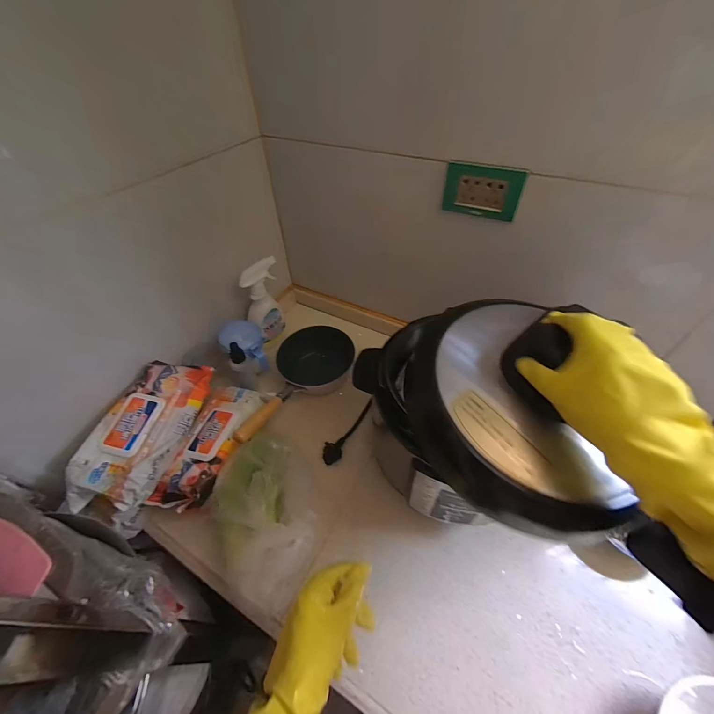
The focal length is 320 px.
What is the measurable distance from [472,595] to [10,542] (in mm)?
577

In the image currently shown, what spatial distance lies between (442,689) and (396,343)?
437mm

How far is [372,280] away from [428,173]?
30.8 centimetres

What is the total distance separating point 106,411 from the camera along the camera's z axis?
52.5 centimetres

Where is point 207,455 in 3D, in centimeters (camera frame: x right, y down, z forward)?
(-24.1, 15.8, 51.4)

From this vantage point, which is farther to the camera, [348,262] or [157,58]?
[348,262]

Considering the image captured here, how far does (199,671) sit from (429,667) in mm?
308

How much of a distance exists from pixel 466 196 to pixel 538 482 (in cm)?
43.7

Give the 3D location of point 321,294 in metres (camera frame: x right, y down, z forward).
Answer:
(-0.102, -0.178, 0.913)

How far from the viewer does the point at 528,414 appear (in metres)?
0.30

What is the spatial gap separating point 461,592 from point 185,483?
43.6 cm

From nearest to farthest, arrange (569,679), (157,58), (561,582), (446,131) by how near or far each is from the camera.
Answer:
(569,679), (561,582), (157,58), (446,131)

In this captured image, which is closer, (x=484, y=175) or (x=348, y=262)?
(x=484, y=175)

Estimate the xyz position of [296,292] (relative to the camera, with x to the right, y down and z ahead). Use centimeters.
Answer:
(-16.7, -17.7, 88.2)

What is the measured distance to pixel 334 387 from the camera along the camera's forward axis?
689mm

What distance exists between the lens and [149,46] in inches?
20.12

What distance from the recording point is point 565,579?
0.46 metres

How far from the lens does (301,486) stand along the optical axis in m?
0.55

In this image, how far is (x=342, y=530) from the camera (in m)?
0.52

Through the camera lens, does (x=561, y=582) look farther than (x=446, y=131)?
No

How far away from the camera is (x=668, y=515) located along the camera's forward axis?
0.660 feet

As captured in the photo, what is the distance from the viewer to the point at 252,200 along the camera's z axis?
70.1 cm

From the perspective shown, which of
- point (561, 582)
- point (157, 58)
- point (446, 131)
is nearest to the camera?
point (561, 582)
